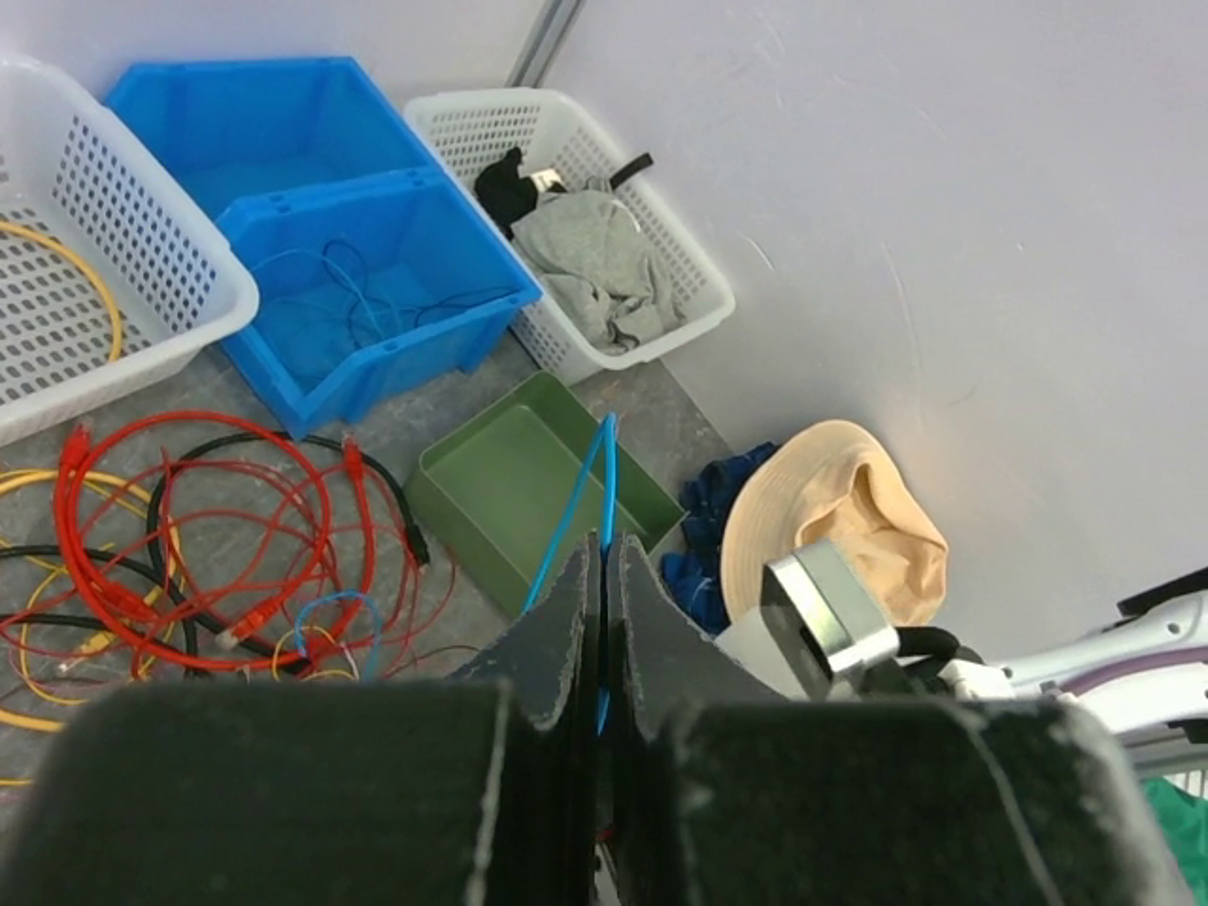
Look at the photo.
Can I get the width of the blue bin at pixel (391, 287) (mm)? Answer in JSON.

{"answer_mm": 177}

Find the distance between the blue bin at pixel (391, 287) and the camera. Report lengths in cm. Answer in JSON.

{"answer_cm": 73.4}

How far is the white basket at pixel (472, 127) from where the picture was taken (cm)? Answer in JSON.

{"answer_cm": 80.6}

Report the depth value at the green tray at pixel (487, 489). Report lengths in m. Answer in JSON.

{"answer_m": 0.677}

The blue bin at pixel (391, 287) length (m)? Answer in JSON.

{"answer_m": 0.251}

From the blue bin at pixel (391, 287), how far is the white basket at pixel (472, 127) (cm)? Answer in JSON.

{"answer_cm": 21.6}

